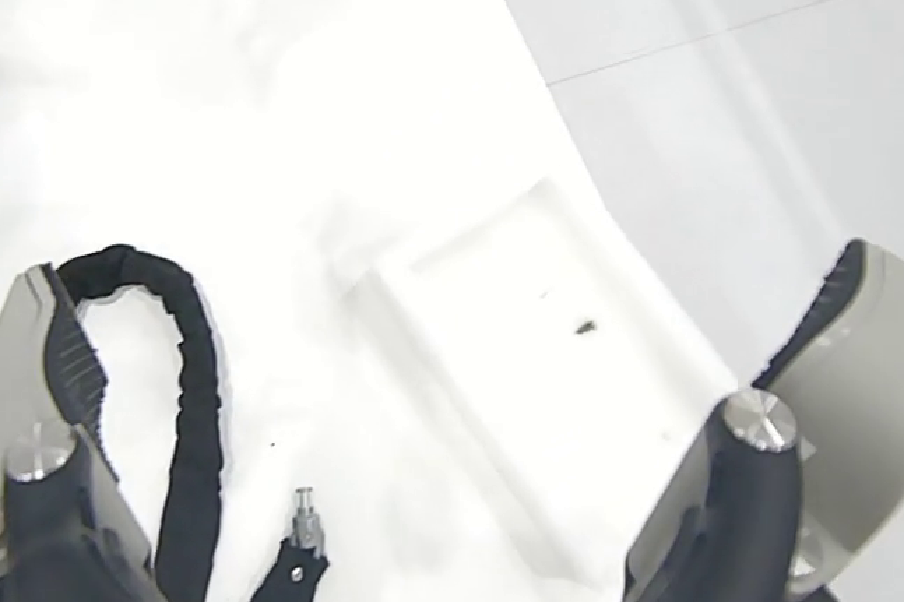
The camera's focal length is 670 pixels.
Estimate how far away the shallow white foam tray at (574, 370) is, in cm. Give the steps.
True size ≈ 16.6 cm
Edge pixels: (472, 442), (676, 305)
Size in pixels = √((676 − 472)² + (442 − 305)²) = 246 px
Depth = focal length × true size ÷ size in pixels = 670 × 16.6 ÷ 246 = 45.2 cm
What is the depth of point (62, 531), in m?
0.073
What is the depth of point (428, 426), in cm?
45.6
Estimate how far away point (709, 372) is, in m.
0.443
